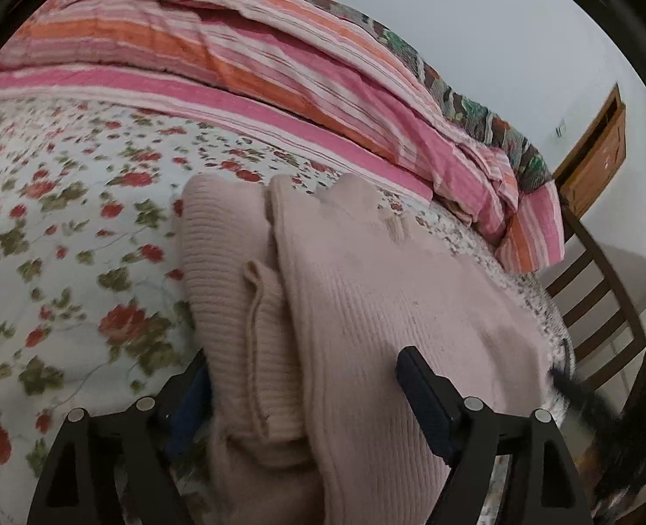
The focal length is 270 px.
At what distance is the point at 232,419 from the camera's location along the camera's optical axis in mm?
77

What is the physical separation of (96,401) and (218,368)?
0.05 metres

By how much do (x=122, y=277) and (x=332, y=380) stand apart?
0.10 m

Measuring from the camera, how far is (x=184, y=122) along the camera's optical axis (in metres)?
0.24

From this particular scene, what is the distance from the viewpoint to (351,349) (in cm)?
10.6

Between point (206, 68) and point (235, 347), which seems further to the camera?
point (206, 68)

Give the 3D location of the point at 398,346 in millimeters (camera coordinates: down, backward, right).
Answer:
(40, -120, 36)

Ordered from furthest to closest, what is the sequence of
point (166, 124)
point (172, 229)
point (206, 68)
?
point (206, 68)
point (166, 124)
point (172, 229)

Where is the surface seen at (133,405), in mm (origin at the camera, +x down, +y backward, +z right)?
(45, -60, -60)

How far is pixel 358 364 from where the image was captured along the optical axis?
10.3 centimetres

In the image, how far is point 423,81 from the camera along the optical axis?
477 millimetres

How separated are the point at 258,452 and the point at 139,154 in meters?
0.22

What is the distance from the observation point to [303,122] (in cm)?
37.7

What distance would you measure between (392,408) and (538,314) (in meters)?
0.68

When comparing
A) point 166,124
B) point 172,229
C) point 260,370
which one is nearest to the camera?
point 260,370

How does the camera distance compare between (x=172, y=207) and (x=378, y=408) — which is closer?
(x=378, y=408)

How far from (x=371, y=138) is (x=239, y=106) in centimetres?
22.9

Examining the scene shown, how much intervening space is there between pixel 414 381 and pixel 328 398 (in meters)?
0.03

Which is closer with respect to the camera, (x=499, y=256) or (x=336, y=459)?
(x=336, y=459)

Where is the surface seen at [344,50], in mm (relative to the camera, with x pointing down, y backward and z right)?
(-314, -306, 36)

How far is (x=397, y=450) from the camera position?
84 millimetres

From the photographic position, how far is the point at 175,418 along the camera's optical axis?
6.1cm

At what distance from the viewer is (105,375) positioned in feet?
0.22
